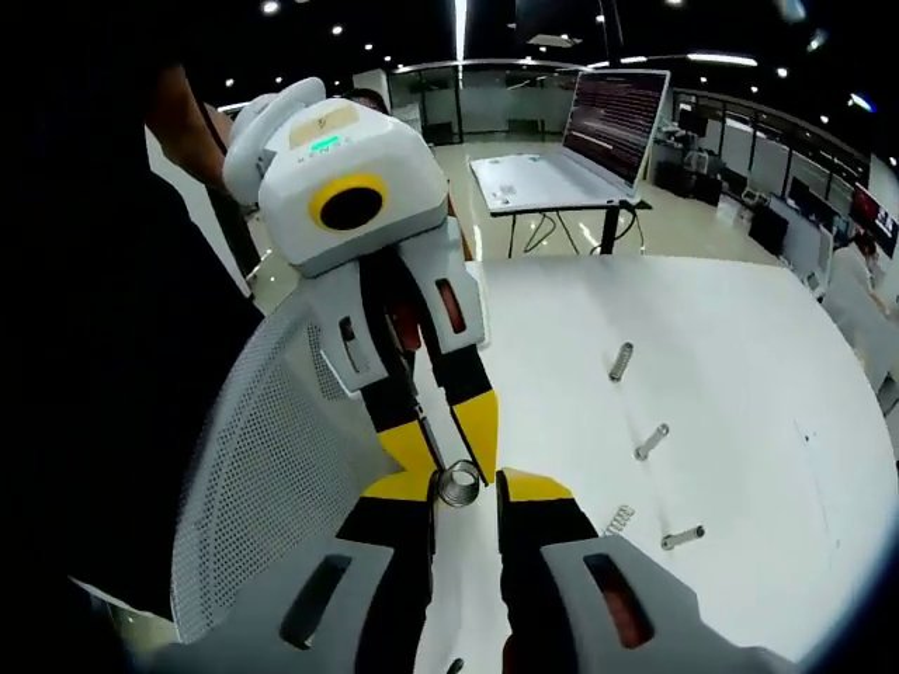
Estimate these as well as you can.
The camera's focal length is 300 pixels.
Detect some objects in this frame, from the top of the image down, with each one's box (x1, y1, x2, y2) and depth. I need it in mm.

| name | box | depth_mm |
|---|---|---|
| white mesh basket | [171, 286, 398, 642] | 215 |
| metal bolt | [635, 424, 670, 461] | 220 |

